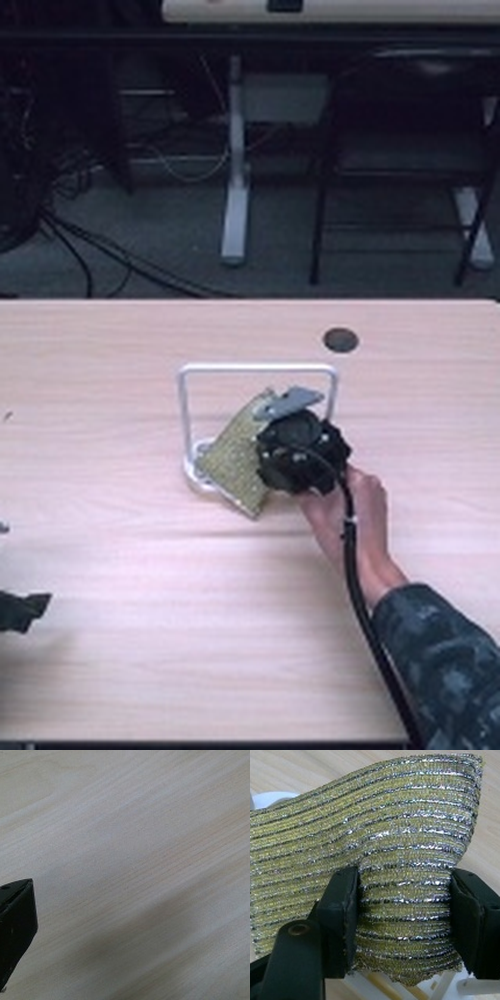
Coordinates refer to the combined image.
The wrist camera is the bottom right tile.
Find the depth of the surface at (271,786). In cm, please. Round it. 19cm.
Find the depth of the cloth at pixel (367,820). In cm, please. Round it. 10cm.
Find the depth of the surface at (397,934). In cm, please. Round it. 9cm.
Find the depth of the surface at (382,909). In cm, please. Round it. 9cm.
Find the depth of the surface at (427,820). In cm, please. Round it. 9cm.
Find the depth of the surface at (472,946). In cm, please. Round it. 8cm.
